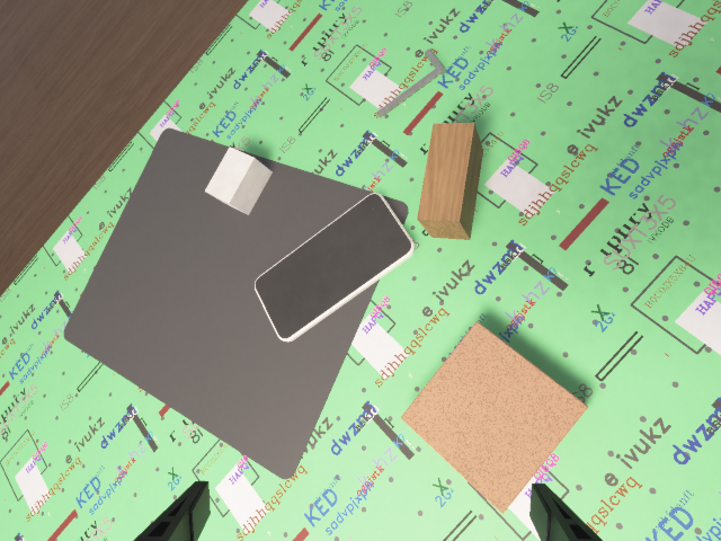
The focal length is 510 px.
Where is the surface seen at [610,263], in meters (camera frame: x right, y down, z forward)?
(0.192, -0.006, 0.391)

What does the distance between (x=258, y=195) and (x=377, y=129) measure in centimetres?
13.9

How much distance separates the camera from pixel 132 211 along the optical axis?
59.1 cm

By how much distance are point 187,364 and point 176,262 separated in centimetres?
11.1

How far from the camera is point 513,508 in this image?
1.228ft

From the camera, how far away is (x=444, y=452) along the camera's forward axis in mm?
375

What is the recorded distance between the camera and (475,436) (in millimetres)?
369

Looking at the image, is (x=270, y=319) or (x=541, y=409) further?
(x=270, y=319)

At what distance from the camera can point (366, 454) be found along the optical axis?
42.4 centimetres

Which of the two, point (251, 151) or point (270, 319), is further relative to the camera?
point (251, 151)

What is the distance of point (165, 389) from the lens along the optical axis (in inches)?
20.22

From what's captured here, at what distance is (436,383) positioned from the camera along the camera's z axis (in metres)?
0.389

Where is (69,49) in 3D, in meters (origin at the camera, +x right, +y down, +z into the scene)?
(-1.093, -0.832, 1.959)

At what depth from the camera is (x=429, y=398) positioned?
1.273 feet

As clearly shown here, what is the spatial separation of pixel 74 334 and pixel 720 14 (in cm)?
68.6

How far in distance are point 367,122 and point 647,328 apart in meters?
0.306

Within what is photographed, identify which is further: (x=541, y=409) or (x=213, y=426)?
(x=213, y=426)
